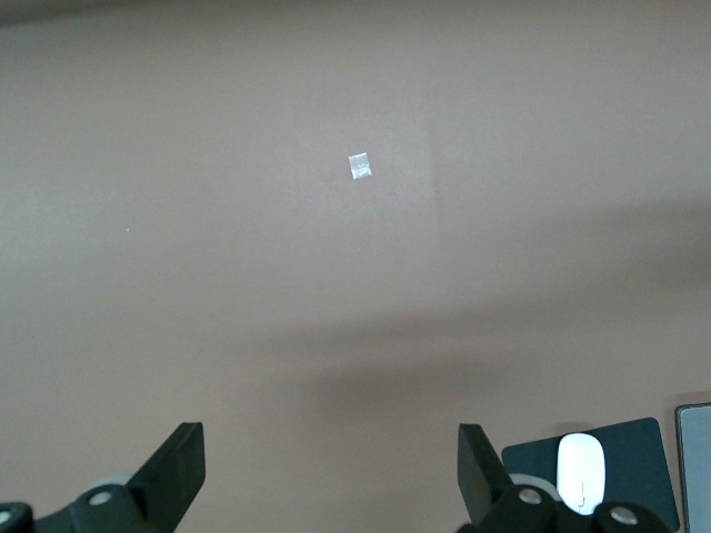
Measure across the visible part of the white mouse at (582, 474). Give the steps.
Actual size ≈ 5.8 cm
Opposite edges: (558, 474), (604, 474)
Size in the image = 604 - 558 = 46 px
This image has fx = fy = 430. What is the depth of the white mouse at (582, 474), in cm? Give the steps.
Distance from the camera = focal length * actual size / size in the image = 430 * 5.8 / 46 = 54.2 cm
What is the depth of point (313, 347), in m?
0.578
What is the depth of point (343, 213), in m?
0.559
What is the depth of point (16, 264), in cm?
59.6
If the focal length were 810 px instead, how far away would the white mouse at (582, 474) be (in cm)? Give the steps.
Distance from the camera = focal length * actual size / size in the image = 810 * 5.8 / 46 = 102.1 cm
